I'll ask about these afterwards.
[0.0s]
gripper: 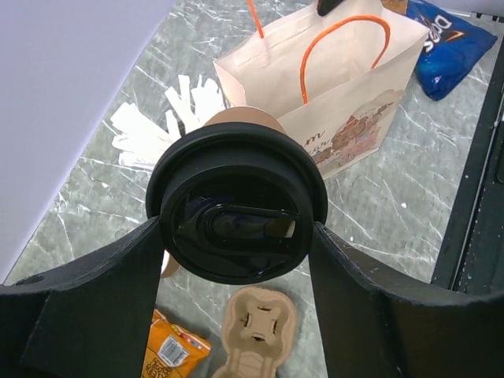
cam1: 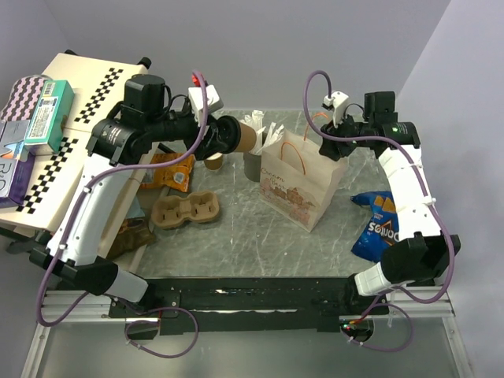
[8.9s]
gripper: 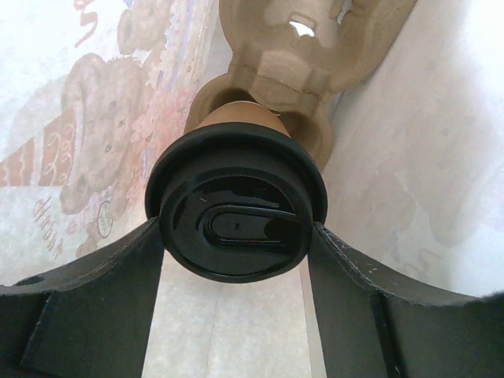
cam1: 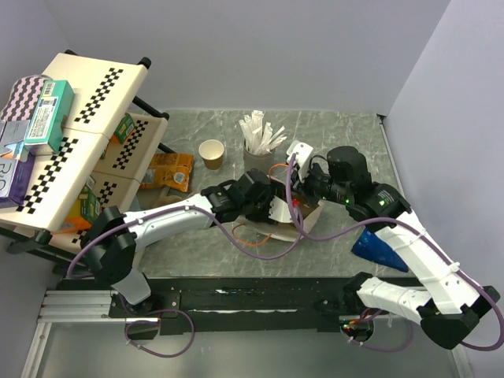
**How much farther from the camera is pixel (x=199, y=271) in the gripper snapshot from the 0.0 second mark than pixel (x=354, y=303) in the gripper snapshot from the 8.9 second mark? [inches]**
2.7 inches.

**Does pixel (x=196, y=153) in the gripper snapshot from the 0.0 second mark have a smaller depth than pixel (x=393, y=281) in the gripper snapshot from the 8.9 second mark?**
No.

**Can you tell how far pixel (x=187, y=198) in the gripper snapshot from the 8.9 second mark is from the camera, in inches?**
5.1 inches.

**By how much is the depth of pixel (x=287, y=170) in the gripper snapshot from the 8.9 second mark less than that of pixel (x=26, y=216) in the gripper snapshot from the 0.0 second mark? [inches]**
18.6 inches.

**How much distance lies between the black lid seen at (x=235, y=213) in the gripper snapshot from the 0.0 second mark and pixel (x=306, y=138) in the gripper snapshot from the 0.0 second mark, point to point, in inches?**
10.0 inches.

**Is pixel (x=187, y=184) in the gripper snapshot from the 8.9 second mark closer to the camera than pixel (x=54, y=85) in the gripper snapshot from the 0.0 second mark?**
Yes.

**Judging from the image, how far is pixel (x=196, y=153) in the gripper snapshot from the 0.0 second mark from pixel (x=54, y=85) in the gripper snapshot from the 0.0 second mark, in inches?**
22.4 inches.

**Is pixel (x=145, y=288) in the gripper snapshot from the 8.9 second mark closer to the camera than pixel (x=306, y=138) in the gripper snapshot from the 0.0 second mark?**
Yes.

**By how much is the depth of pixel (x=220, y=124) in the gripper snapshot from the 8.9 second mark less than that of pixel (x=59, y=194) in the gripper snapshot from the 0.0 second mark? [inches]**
19.8 inches.

